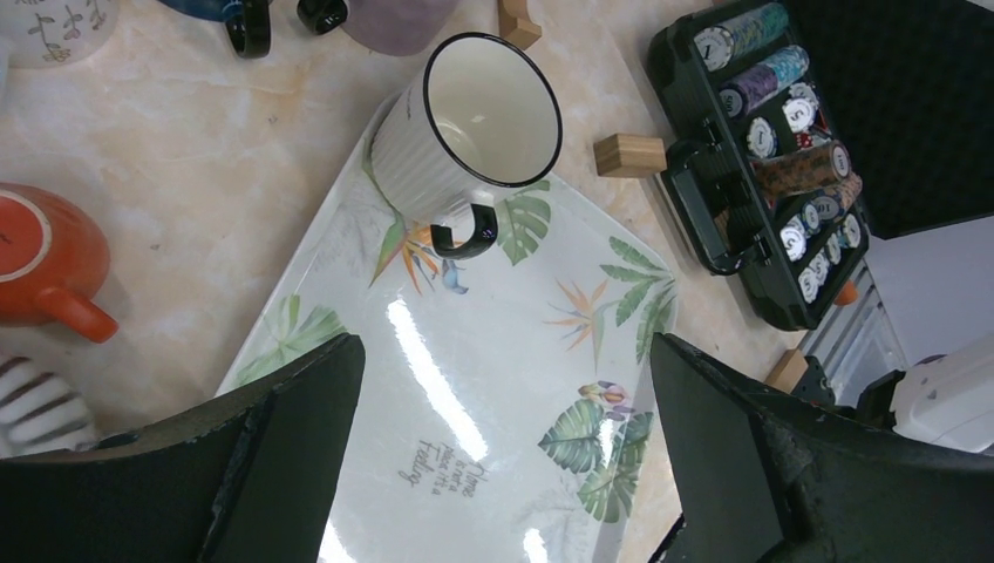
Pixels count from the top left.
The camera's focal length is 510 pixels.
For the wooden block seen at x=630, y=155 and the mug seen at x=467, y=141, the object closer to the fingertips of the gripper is the mug.
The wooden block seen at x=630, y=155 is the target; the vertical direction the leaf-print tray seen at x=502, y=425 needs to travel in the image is up.
